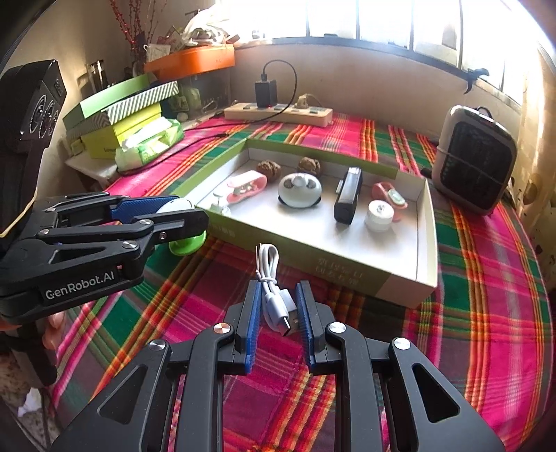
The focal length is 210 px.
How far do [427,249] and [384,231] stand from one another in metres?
0.052

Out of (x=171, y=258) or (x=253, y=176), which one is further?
(x=253, y=176)

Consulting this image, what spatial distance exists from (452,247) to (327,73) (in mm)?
520

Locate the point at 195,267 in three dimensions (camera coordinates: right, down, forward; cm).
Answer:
(-7.1, 3.0, 17.8)

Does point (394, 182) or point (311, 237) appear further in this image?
point (394, 182)

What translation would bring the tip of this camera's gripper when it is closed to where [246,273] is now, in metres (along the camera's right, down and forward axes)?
(-0.026, -0.004, 0.043)

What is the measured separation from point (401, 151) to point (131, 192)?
0.471 metres

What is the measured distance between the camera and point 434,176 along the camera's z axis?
0.764 feet

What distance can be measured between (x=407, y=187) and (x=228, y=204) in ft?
0.686

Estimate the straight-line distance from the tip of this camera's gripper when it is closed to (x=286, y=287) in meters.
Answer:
0.034

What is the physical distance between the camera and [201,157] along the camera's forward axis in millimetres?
322

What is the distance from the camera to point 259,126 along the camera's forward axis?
414 millimetres

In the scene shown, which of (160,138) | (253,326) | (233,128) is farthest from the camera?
(233,128)

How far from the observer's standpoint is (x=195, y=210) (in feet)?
0.430

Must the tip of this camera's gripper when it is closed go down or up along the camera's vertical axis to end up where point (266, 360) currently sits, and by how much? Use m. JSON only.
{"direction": "down", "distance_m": 0.048}

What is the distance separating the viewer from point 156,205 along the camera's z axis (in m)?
0.145

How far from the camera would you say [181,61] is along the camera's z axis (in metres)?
0.378

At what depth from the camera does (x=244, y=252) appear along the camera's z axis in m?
0.187

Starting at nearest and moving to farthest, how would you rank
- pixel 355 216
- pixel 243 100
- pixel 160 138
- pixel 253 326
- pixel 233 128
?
1. pixel 253 326
2. pixel 355 216
3. pixel 160 138
4. pixel 233 128
5. pixel 243 100

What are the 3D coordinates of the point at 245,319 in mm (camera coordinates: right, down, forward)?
(-13, 36, 86)

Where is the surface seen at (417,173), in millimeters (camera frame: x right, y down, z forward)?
(224, -95, 276)

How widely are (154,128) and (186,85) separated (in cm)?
23.3

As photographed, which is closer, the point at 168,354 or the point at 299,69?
the point at 168,354

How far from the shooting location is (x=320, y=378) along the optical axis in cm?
11.3

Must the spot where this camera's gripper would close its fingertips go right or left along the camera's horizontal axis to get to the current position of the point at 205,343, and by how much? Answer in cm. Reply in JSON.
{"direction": "left", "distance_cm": 2.7}

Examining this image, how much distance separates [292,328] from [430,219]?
158mm

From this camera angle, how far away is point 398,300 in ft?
0.453
